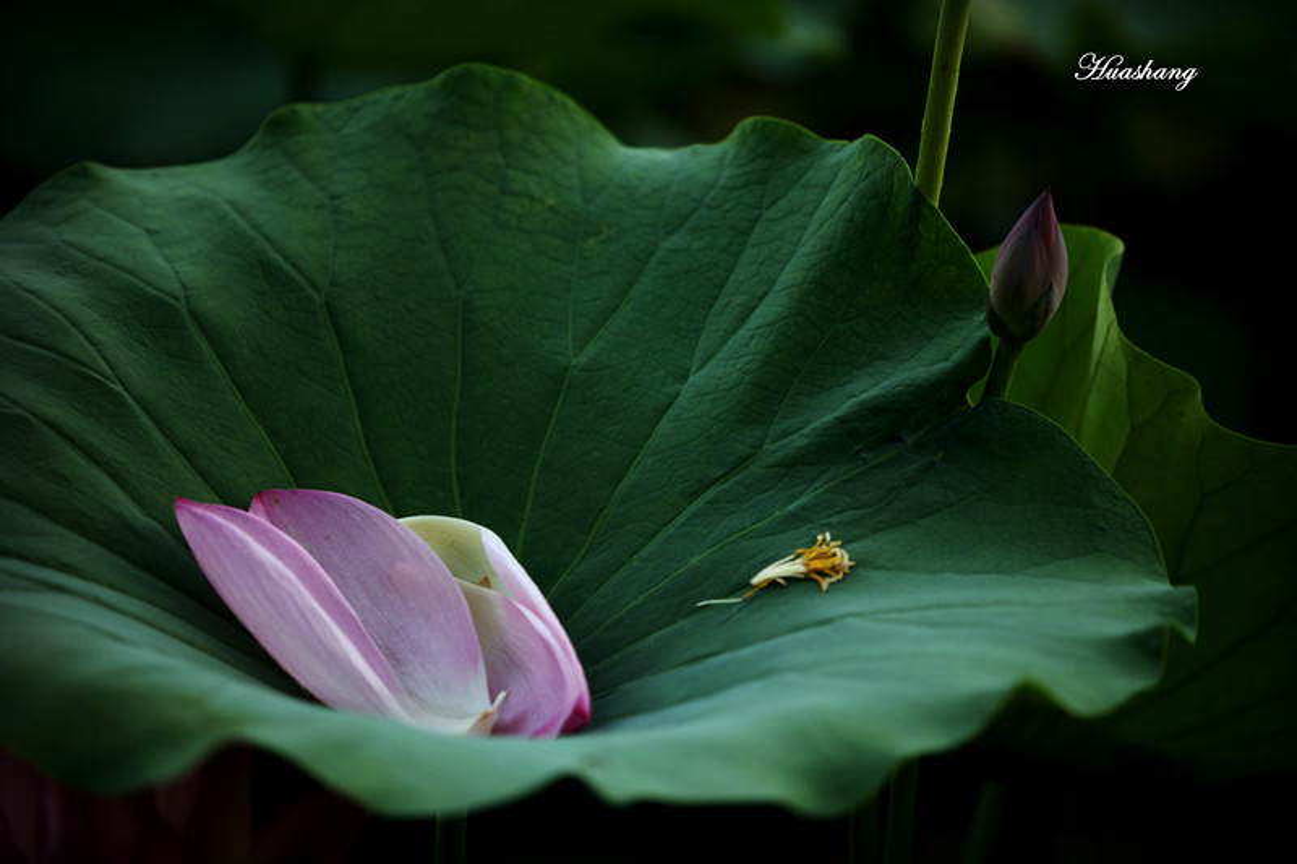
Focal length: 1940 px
camera to the dried stamen on leaf seen at (801,568) distance pls
Report lengths in millimetres. No need to be exact.
=> 645 millimetres
Please estimate the real-world length of the lotus bud seen at (1028,274), taking its longest visible dimension. Report lengths in millimetres. No need to be exact.
=> 52 millimetres
What is the longest measurement of the pink lotus petal seen at (391,594) in millimetres? No need to be exact.
=> 93 millimetres
Determine whether the lotus bud seen at (1028,274) is wider than 11 millimetres.
=> yes
How long is the fallen petal pile seen at (393,613) in millimetres? No need to be exact.
=> 142 millimetres
what length is the dried stamen on leaf seen at (801,568)
Report lengths in millimetres. No need to be exact.
=> 52 millimetres
